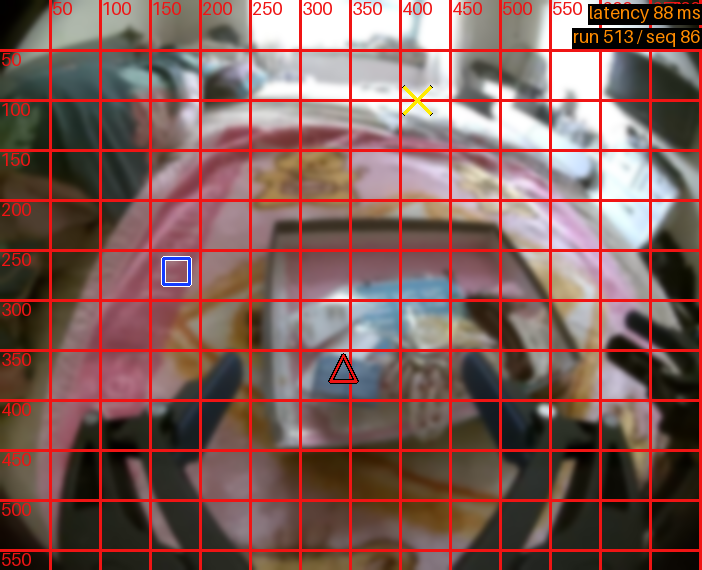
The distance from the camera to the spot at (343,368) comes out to 7 inches.
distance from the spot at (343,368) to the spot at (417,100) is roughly 55 inches
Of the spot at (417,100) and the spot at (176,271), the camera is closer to the spot at (176,271).
